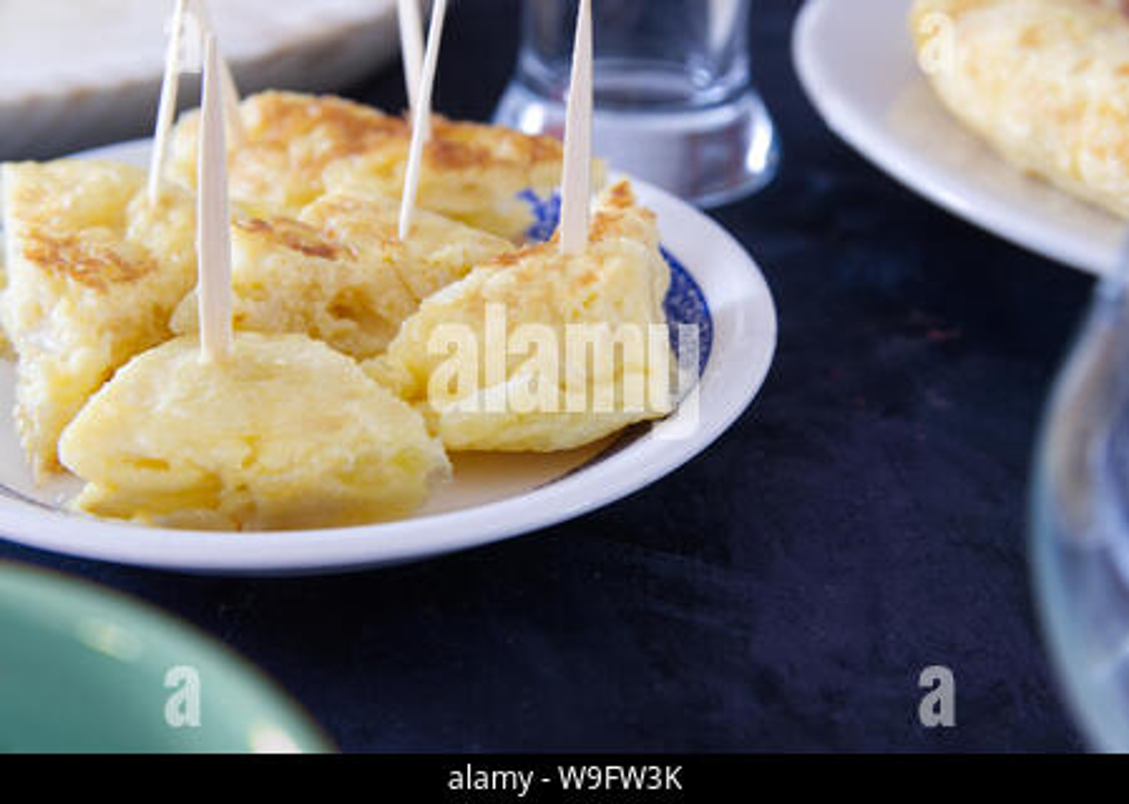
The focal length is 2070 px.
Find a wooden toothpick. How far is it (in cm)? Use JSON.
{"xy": [214, 214], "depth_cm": 31.5}
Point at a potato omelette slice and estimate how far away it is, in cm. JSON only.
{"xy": [252, 443], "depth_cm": 31.2}
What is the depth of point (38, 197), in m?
0.364
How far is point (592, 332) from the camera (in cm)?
33.3
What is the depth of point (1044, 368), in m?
0.405
